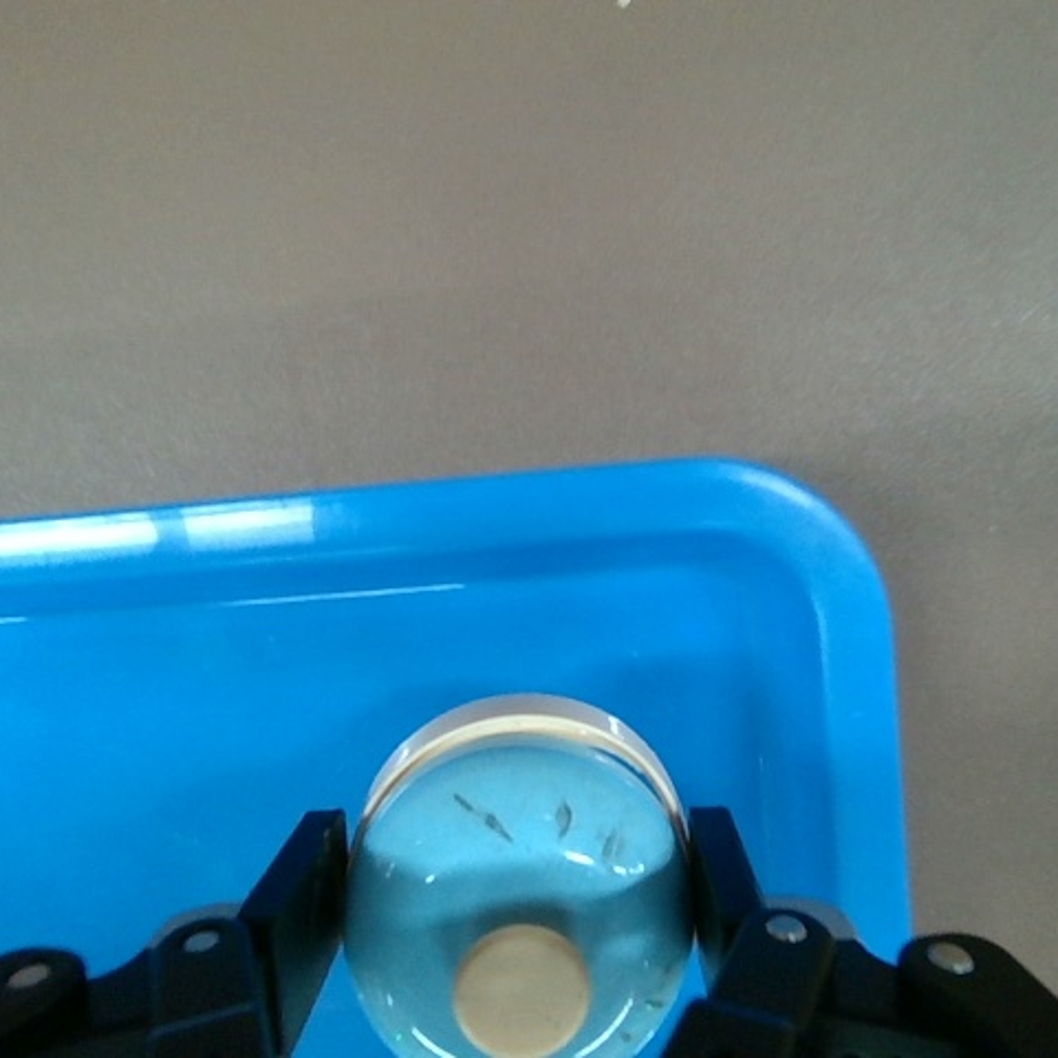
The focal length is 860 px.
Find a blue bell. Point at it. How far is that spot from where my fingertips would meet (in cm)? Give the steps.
Where the fingertips would meet: pixel (515, 842), depth: about 16.4 cm
Blue bell: pixel (519, 871), depth: about 12.7 cm
Ahead = object depth - fingertip depth = 12.7 - 16.4 = -3.7 cm
Right of the fingertips: about 0.3 cm
Down from the fingertips: about -0.9 cm
Straight-line distance = sqrt(ahead^2 + right^2 + down^2) = sqrt((-3.7)^2 + 0.3^2 + (-0.9)^2) = 3.8 cm
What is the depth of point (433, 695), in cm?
20.1
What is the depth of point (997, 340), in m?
0.19
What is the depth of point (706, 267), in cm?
19.3
